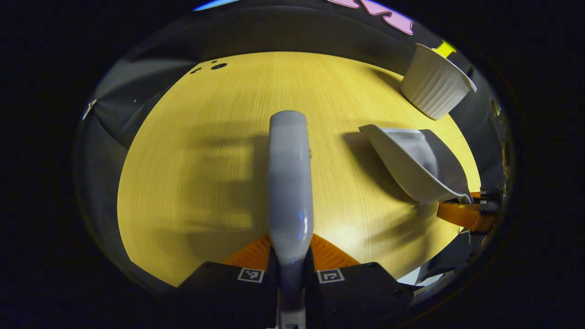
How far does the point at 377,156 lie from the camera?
203 mm

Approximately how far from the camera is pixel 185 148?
189 mm

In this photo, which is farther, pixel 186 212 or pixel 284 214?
pixel 186 212

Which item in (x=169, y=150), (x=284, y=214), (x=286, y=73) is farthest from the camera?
(x=286, y=73)

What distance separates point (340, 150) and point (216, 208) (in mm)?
189

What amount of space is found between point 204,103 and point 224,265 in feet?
1.021

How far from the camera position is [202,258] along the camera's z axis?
121 millimetres

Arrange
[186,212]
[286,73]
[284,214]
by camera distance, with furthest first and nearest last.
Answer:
1. [286,73]
2. [186,212]
3. [284,214]

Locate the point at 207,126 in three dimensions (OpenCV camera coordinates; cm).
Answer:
(-14.4, -7.9, 21.1)

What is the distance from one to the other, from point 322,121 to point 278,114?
109 mm

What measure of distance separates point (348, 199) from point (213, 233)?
174 millimetres

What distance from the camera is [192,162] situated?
0.588ft

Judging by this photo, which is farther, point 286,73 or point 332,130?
point 286,73

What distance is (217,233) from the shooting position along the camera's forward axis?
0.461 feet

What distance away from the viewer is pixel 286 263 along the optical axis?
3.56 inches

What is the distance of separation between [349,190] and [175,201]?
0.238 m

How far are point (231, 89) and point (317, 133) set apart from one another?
0.225m

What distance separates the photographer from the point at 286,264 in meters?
0.090

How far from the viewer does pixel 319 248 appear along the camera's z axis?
0.337 ft

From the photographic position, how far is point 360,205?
16.7 cm

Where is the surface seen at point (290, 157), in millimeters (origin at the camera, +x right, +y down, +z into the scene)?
(-1, -8, 120)

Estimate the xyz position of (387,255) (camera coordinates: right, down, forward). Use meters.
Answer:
(0.133, 0.139, 0.133)

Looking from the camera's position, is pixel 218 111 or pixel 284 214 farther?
pixel 218 111
